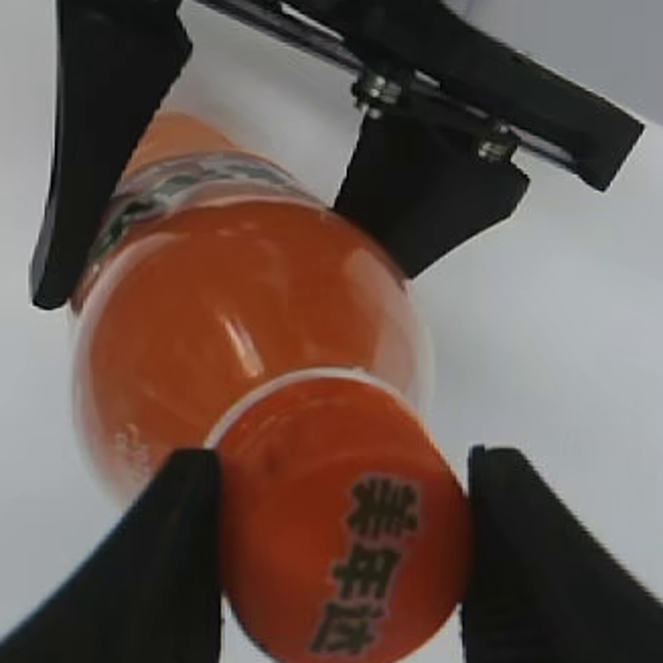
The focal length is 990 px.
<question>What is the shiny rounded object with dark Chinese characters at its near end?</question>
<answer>It is a plastic drink bottle.</answer>
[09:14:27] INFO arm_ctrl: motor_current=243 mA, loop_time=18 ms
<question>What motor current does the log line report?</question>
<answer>The log line reports a motor current of 243 mA.</answer>
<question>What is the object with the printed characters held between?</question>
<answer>Black gripper fingers.</answer>
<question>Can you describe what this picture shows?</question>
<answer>A bottle of orange drink is seen cap-first against a pale background, with black gripper fingers around its cap and another black gripper around its body.</answer>
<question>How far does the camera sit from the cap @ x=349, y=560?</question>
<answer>10.8 cm</answer>
